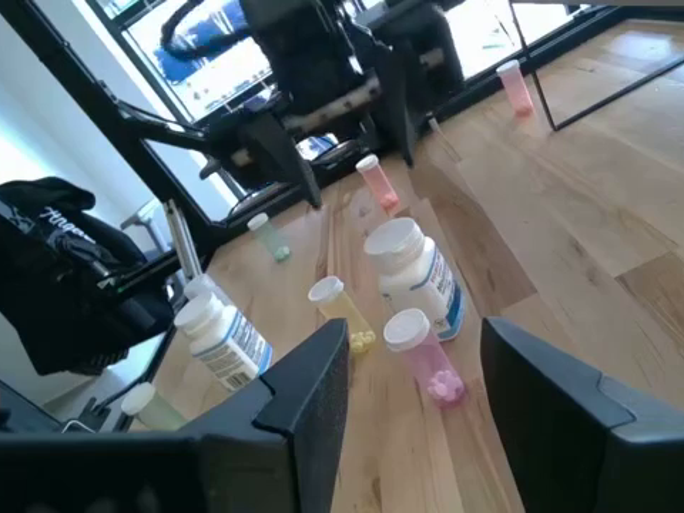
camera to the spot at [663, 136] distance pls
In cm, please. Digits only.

36.9

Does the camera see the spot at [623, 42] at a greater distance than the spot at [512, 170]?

Yes

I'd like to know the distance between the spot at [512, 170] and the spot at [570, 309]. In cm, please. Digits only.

22.0

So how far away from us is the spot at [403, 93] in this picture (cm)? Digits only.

30.5

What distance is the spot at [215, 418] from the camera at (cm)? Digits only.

6.2

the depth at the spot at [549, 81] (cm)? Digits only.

59.8

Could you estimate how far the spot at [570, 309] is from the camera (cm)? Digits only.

28.1

